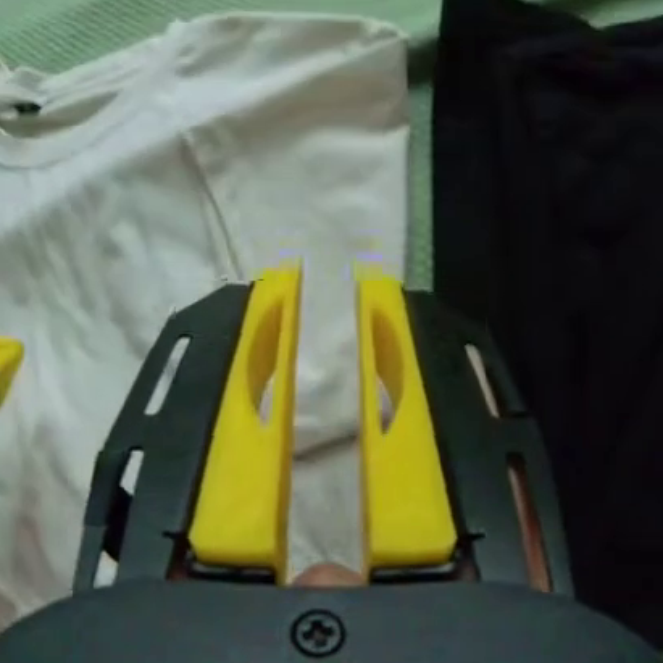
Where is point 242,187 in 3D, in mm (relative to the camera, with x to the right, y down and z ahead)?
(-50, -80, 241)

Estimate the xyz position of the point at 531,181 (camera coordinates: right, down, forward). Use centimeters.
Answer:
(10.3, -7.5, 21.0)

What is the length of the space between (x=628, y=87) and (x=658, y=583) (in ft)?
0.944

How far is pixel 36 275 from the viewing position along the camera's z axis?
0.812 ft

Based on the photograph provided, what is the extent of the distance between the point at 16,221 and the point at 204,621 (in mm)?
289

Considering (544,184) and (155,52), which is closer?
(544,184)

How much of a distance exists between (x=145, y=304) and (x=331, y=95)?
158 millimetres

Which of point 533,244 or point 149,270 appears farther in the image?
point 149,270

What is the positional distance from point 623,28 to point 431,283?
0.228 m

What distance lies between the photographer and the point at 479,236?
0.718ft

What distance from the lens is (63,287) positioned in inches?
9.77

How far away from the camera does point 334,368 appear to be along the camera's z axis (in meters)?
0.226

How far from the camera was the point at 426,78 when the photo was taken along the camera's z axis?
0.240m

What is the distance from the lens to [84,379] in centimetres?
24.3

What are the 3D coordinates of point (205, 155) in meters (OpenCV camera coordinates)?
(-0.072, -0.100, 0.239)

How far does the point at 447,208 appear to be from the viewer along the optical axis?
0.226 meters

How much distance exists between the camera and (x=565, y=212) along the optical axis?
212 millimetres

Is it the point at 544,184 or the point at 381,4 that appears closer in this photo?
the point at 544,184

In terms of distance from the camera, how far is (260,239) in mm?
239

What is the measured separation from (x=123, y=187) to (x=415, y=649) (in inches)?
10.36

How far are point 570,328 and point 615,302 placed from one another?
0.032 metres
